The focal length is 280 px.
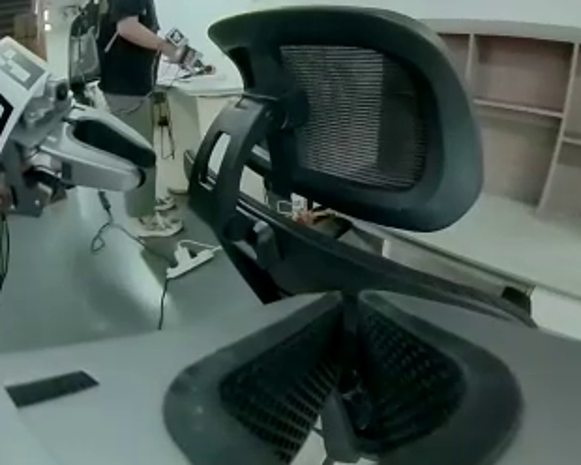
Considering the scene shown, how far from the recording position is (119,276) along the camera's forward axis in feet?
4.620

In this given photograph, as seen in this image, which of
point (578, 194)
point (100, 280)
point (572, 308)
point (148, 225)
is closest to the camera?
point (572, 308)

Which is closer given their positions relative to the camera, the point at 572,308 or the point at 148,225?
the point at 572,308

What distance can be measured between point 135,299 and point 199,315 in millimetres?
344

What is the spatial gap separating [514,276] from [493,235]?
0.158 m

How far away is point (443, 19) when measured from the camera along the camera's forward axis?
70.8 cm

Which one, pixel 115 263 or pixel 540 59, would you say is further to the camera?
pixel 115 263

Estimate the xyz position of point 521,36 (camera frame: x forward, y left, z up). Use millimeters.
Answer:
(529, -688, 559)

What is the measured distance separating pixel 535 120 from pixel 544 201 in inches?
10.71

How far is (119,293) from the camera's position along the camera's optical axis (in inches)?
51.74

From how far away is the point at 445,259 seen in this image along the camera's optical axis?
71.6 centimetres

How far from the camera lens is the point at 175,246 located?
1.561 meters

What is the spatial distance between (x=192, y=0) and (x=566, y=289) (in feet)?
9.639

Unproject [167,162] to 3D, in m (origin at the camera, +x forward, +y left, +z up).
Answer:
(1.806, 0.820, 0.429)

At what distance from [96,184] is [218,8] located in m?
2.105

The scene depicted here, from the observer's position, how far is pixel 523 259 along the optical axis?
598 mm

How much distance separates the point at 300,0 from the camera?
3.720 ft

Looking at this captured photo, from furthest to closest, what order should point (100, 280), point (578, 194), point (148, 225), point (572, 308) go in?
point (148, 225), point (100, 280), point (578, 194), point (572, 308)

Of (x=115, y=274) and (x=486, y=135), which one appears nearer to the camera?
(x=486, y=135)

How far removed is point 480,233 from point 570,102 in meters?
0.487

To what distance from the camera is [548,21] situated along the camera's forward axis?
47.5 centimetres

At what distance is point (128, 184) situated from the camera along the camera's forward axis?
27.0 cm

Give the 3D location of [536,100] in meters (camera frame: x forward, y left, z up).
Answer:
(0.607, -0.767, 0.378)
